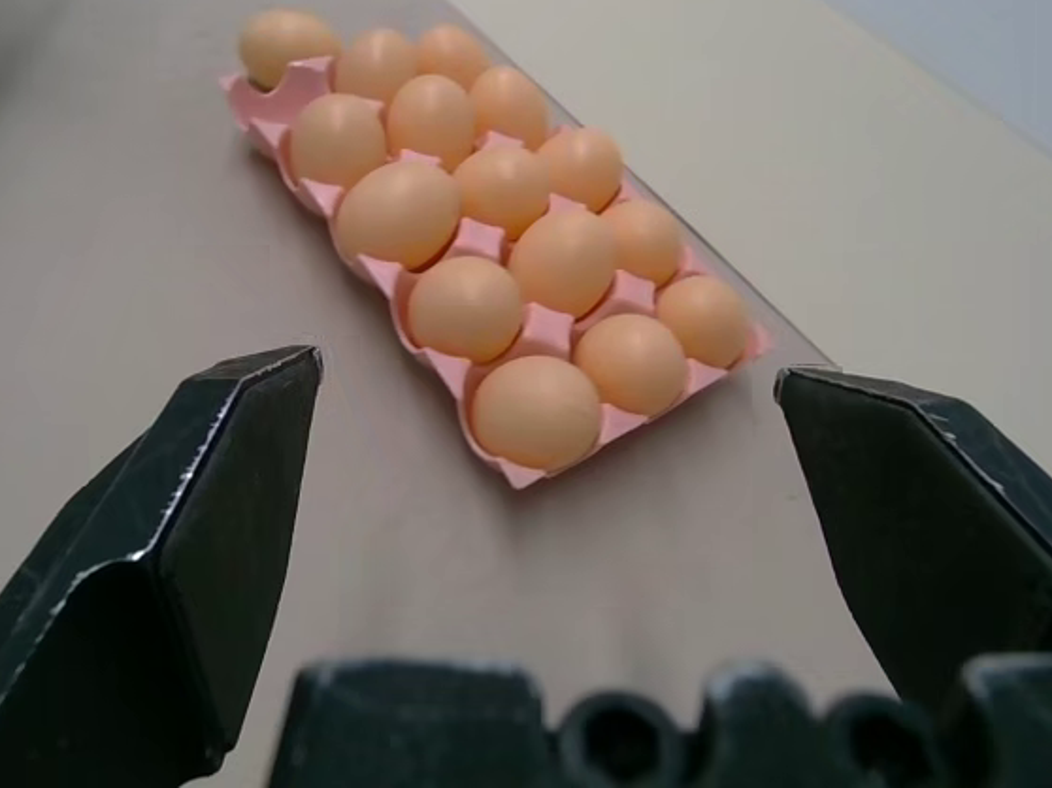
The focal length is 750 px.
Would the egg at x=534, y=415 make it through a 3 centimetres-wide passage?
no
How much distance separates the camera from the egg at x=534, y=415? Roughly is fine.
23 centimetres
